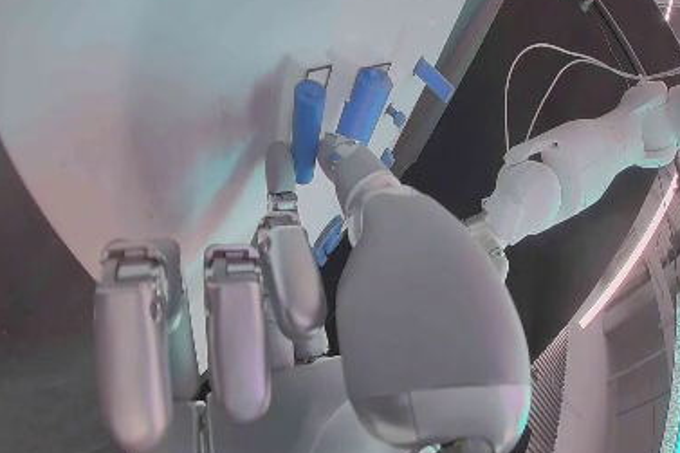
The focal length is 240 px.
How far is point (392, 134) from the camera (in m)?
0.307
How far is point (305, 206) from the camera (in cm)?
22.8
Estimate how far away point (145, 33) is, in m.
0.050
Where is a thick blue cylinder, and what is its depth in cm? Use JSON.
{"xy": [372, 87], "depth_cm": 12.6}
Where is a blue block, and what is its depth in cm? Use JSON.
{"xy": [430, 74], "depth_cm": 20.6}
